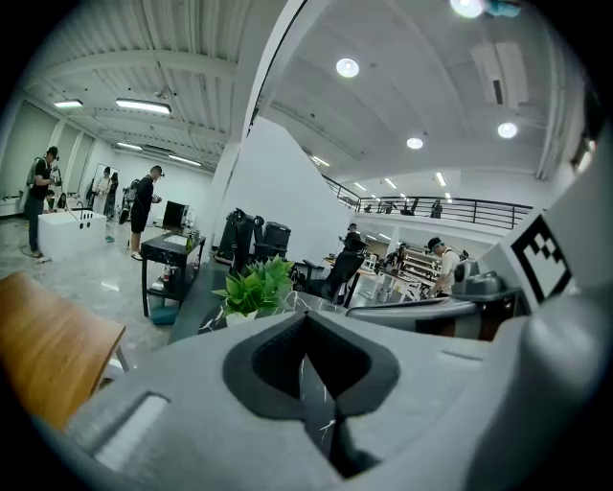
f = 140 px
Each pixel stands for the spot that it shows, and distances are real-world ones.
Operator: If I drew a straight line from the spot at <204, 298> to the spot at <194, 299>, how long would it be?
Robot: 0.12 m.
Operator: Estimate the camera's range to the spot at <194, 299>.
Robot: 1.41 m.
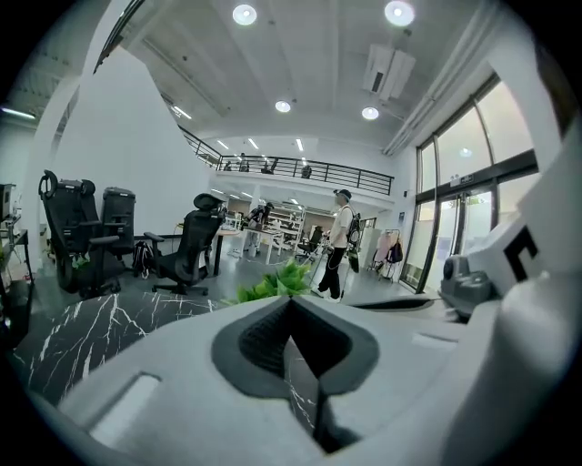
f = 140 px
Operator: If I drew a straight line from the spot at <375, 169> to the spot at <227, 122>, how long would it be?
Robot: 7.24 m.
Operator: Estimate the camera's range to the spot at <252, 271>.
Robot: 2.56 m.
